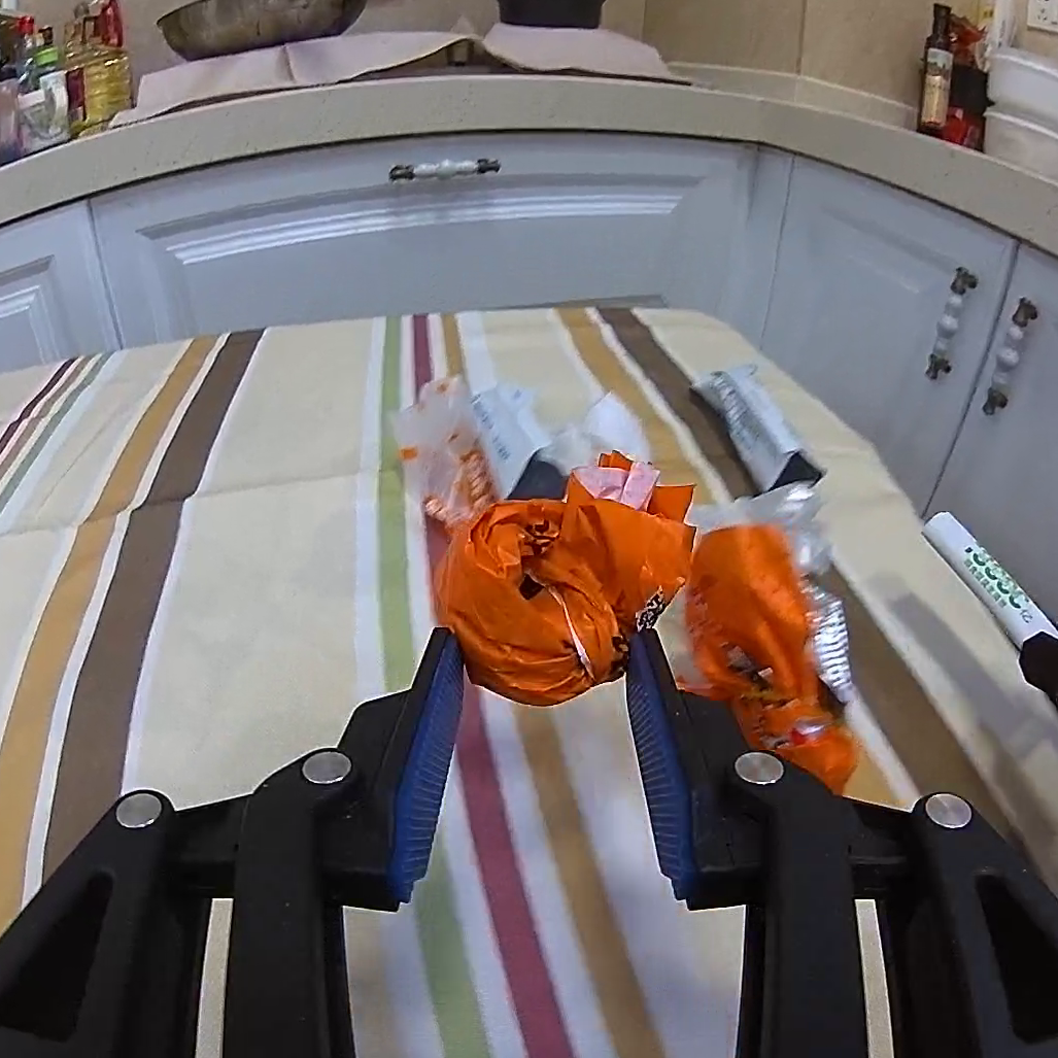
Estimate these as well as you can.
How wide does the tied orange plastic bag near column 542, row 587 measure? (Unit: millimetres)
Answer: 35 mm wide.
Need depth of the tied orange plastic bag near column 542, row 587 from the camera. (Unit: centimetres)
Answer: It's about 11.3 cm away.
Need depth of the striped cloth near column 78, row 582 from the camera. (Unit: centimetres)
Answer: 22.6 cm, roughly.
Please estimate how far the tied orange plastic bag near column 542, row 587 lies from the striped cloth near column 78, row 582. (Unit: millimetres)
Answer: 239 mm
